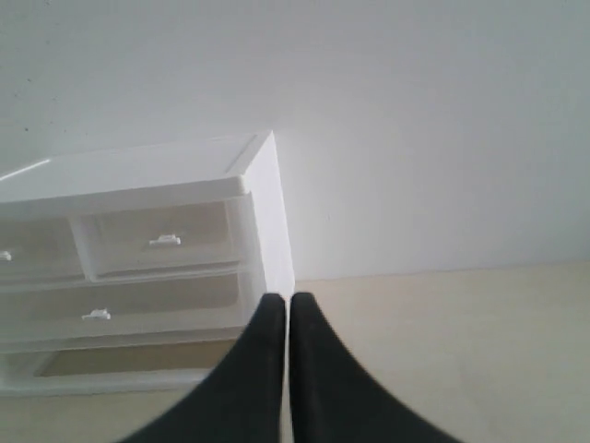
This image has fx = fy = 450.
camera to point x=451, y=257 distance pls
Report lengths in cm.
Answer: In camera coordinates, point x=451, y=257 has a depth of 69.9 centimetres.
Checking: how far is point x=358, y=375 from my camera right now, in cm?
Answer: Along the camera's viewing axis, point x=358, y=375 is 7.9 centimetres out.
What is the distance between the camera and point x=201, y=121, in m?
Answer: The z-distance from the camera to point x=201, y=121 is 0.641 metres.
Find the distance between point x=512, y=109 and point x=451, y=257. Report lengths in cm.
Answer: As the crow flies, point x=512, y=109 to point x=451, y=257 is 23.1 centimetres.
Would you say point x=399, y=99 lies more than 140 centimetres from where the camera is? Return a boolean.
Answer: False
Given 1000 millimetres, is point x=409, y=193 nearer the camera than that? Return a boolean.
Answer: True
